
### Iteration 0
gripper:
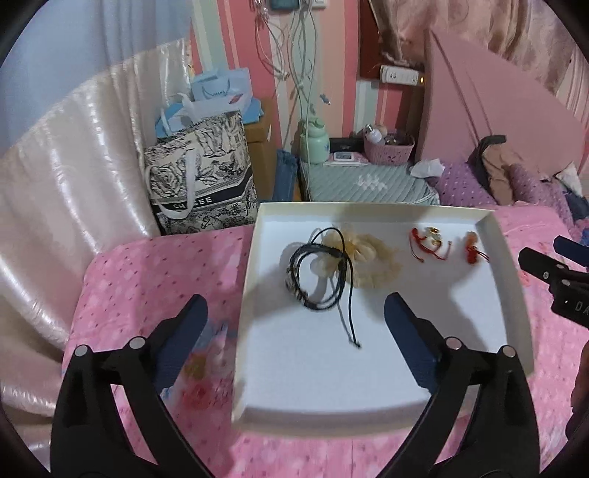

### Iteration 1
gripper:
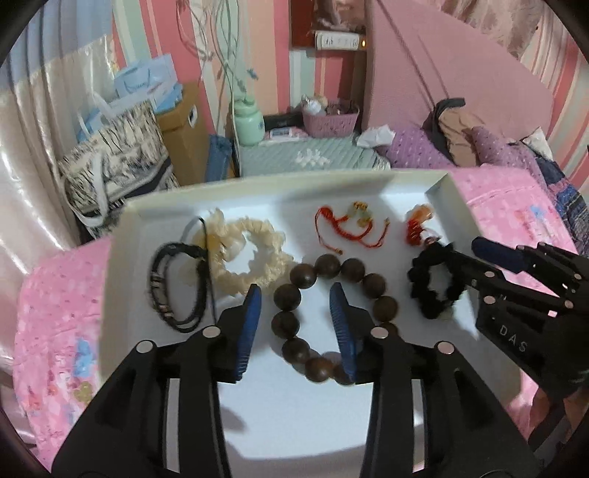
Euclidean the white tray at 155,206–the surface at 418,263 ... 23 centimetres
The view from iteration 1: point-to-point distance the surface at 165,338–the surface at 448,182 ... 30 centimetres
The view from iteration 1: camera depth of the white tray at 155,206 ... 18 centimetres
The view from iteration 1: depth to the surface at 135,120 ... 30 centimetres
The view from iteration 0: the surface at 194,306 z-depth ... 9 centimetres
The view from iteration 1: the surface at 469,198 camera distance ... 22 centimetres
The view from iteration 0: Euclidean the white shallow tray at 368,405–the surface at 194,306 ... 18 centimetres
